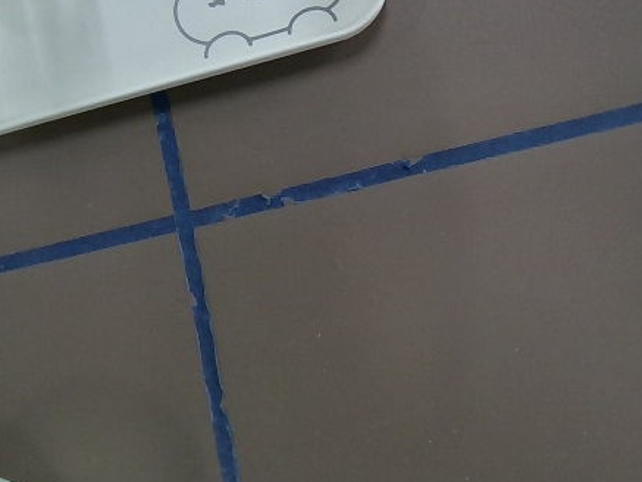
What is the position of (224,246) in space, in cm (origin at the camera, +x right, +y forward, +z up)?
(-5.4, 38.4, -0.3)

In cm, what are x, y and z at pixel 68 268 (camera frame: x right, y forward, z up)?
(-14.6, 40.1, -1.5)

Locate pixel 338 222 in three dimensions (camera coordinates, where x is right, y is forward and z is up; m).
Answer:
(0.010, 0.372, 0.010)

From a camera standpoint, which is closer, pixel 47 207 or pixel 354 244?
pixel 354 244

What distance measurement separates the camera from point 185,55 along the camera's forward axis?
15.34 inches

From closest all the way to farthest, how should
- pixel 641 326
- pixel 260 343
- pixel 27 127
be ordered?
pixel 641 326 → pixel 260 343 → pixel 27 127

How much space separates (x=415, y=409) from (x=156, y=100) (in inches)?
8.90

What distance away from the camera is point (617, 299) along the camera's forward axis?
0.344 meters

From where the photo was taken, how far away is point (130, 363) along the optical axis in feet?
1.285

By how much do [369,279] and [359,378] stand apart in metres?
0.053

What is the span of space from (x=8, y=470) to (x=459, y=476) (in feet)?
0.835

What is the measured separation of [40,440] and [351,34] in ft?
0.946

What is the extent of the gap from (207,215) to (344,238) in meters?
0.079

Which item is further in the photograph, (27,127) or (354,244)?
(27,127)

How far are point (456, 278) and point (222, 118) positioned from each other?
15.9 cm

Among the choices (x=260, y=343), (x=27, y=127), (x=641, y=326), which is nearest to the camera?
(x=641, y=326)

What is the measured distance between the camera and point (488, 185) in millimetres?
358

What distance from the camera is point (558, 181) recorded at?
0.351 metres

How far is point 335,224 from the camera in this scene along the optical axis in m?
0.373

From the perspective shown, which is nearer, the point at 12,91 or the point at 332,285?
the point at 332,285

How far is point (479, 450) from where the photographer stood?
35.5 centimetres

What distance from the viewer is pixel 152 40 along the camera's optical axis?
1.293 ft

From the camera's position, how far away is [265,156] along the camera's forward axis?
38.1 centimetres
